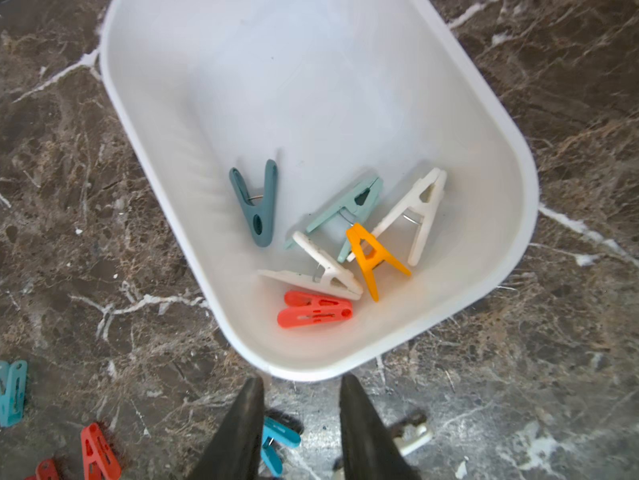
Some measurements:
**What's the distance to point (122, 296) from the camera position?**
22.6cm.

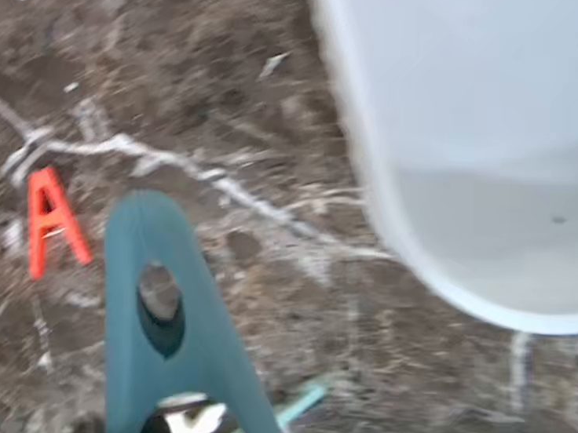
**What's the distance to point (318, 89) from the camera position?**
26.5cm.

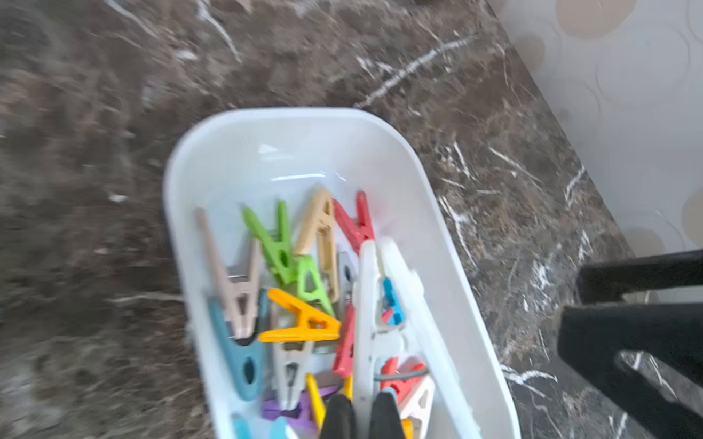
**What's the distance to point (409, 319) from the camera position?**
27.7cm.

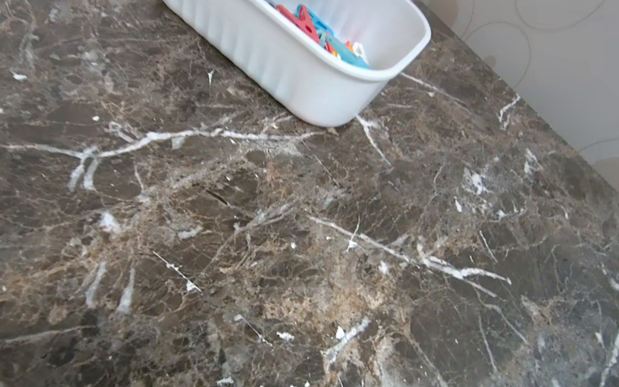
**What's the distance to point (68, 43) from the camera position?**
24.0cm.

